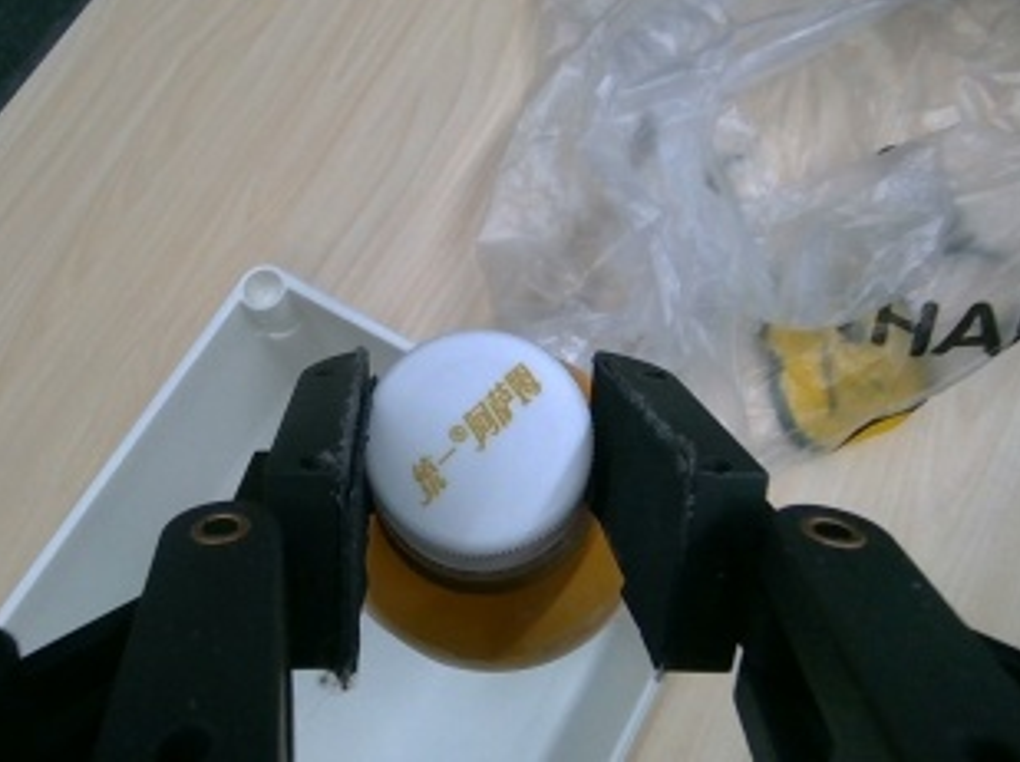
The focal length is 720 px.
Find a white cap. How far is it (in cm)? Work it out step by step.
Position in the image: (480, 450)
Endpoints: (478, 331), (478, 575)
Apparent span = 575 − 331 = 244 px
Real span ≈ 3.3 cm
Distance = focal length × real span ÷ apparent span = 720 × 3.3 ÷ 244 = 9.7 cm
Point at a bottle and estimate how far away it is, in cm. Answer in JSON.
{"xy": [490, 555], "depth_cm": 9.0}
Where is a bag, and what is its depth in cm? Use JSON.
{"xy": [807, 209], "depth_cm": 30.9}
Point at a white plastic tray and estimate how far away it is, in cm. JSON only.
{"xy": [427, 710], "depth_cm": 29.7}
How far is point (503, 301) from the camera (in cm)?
30.3
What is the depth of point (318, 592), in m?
0.08
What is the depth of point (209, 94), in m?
0.42
